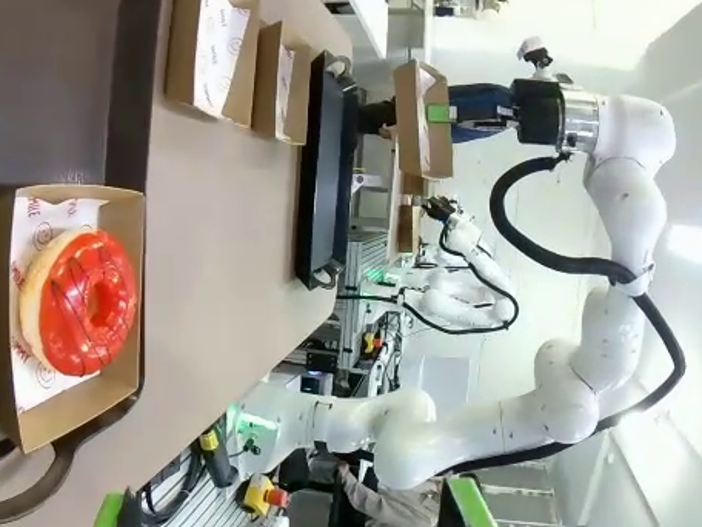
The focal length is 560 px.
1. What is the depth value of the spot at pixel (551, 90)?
about 704 millimetres
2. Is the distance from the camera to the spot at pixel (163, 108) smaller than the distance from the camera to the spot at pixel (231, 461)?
yes
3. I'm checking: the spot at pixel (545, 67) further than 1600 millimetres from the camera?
no
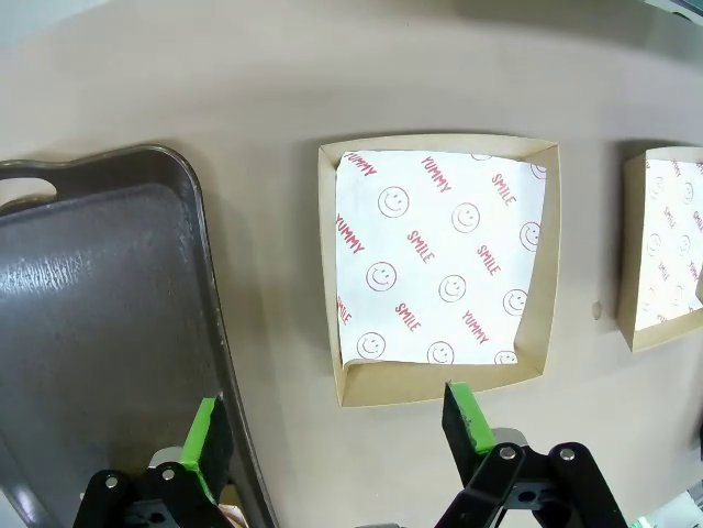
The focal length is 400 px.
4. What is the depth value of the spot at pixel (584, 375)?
about 274 millimetres
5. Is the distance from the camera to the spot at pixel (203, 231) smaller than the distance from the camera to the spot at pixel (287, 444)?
yes
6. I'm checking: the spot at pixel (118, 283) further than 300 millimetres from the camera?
no
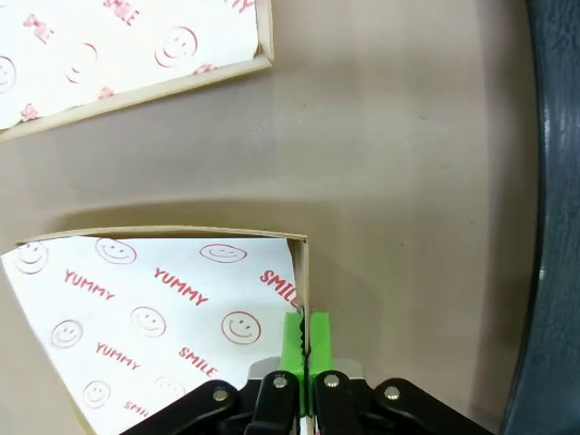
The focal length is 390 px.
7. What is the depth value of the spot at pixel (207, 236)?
about 149 millimetres
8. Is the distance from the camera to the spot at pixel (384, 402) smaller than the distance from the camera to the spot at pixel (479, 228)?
yes
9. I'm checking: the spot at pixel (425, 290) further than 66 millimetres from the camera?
yes
